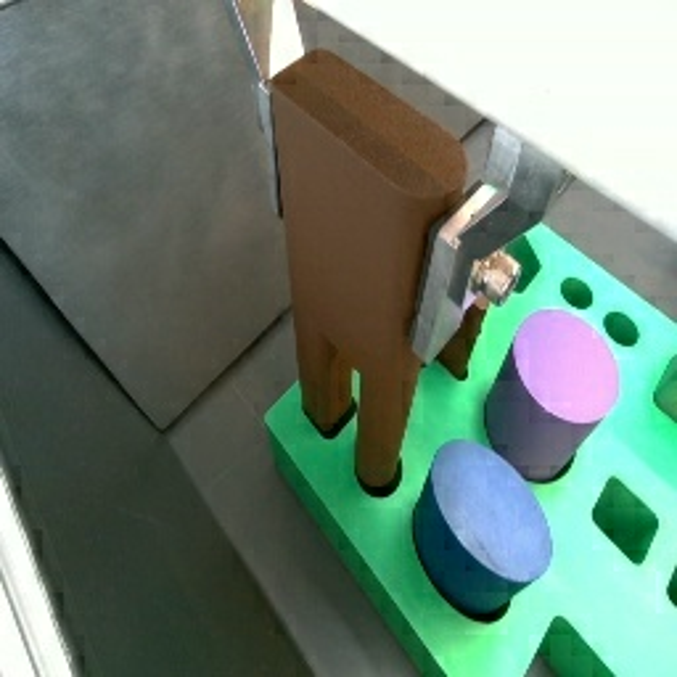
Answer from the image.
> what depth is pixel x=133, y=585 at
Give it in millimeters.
143
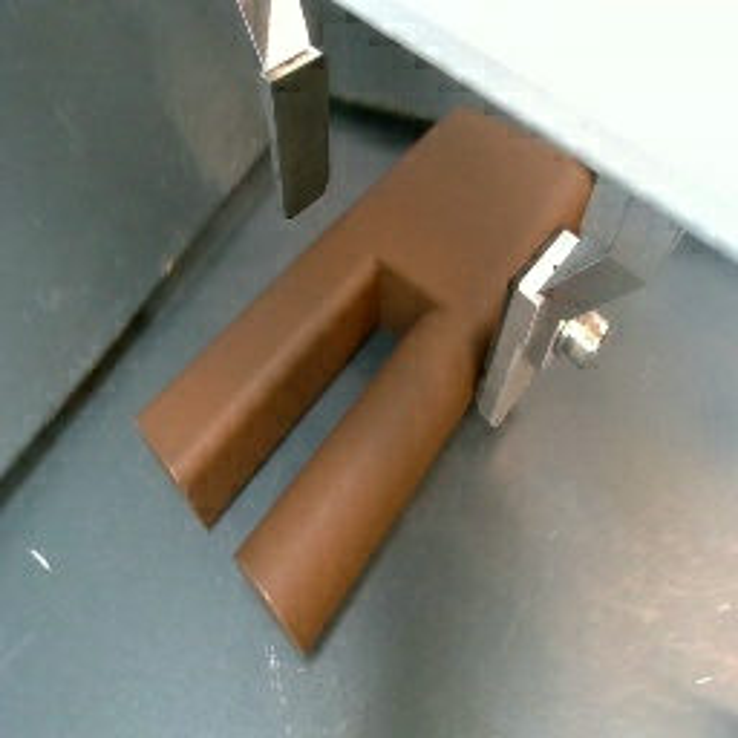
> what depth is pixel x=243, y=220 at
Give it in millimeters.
190
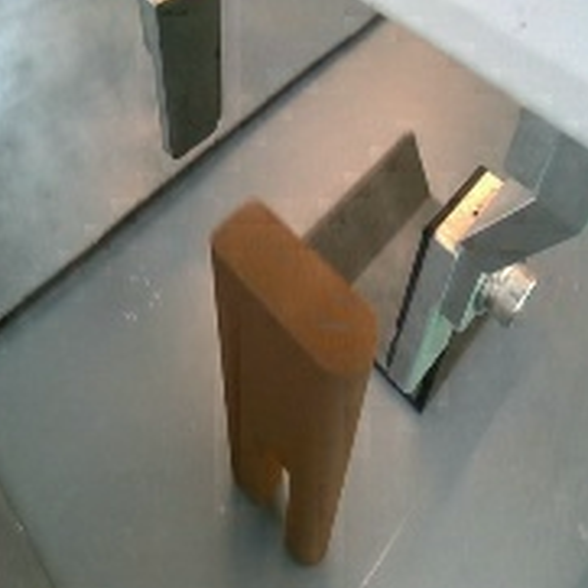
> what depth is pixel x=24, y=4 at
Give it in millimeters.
339
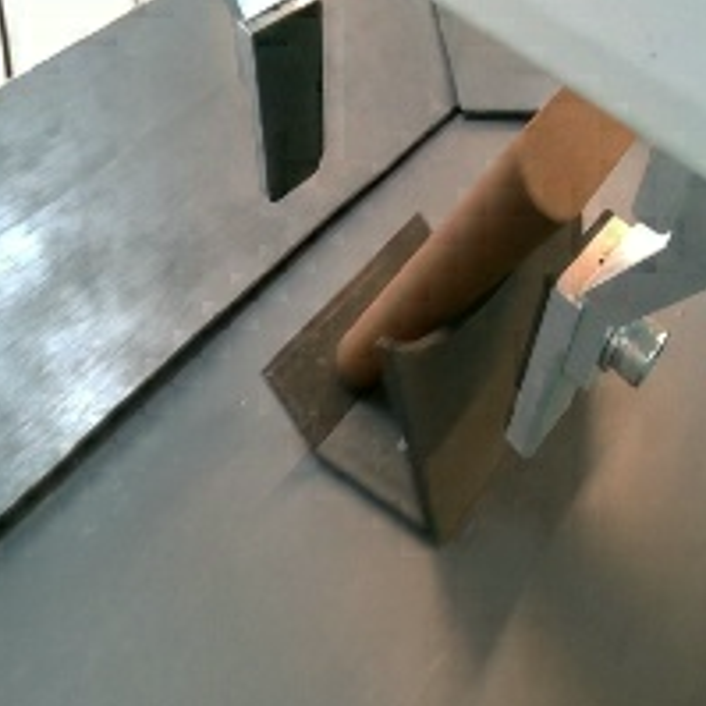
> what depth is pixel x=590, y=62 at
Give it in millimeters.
70
